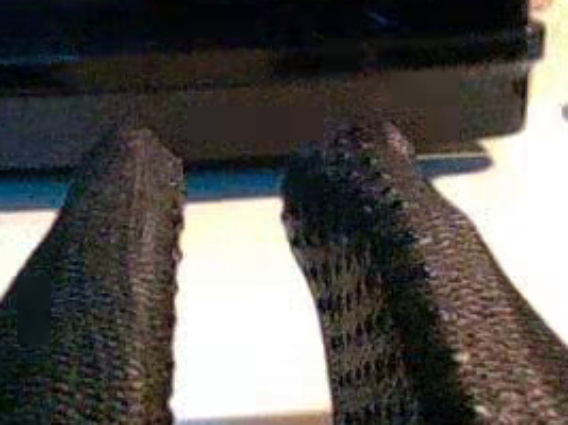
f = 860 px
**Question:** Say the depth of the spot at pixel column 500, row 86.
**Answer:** 12.0 inches

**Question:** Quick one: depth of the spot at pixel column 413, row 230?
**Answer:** 3.0 inches

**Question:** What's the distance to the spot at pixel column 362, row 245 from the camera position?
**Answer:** 3.2 inches

